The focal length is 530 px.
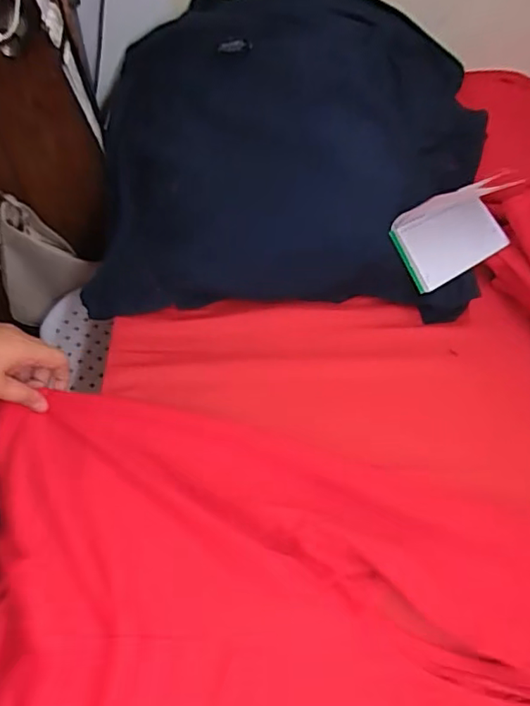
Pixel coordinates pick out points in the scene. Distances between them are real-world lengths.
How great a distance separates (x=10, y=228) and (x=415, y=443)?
2.238ft

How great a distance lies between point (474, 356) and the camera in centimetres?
63.4

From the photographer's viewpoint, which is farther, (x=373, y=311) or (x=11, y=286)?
(x=11, y=286)

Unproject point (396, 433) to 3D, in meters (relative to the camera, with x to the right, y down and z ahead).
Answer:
(0.146, 0.095, 0.575)

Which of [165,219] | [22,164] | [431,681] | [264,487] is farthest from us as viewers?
[22,164]

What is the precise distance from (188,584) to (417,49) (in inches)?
28.17

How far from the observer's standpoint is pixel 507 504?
1.714 ft

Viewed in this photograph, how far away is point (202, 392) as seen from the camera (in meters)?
0.601

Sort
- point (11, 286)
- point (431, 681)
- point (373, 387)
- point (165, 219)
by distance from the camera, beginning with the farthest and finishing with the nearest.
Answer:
point (11, 286) > point (165, 219) > point (373, 387) > point (431, 681)

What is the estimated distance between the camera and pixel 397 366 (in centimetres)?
62.7

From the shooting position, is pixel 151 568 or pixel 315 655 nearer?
pixel 315 655

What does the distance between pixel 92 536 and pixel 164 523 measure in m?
0.069

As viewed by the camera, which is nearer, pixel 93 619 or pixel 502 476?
pixel 93 619

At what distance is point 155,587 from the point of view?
0.472 m

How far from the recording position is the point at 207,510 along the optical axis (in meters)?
0.513

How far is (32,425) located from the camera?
572 millimetres

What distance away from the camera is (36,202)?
0.888 m

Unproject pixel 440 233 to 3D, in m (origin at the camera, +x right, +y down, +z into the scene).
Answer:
(0.210, -0.130, 0.657)

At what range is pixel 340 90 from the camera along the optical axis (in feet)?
2.182

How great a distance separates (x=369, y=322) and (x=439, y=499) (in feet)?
0.764

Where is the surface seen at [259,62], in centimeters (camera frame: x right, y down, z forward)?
(-0.3, -31.5, 67.8)

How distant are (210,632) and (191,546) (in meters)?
0.081

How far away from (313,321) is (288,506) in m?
0.238
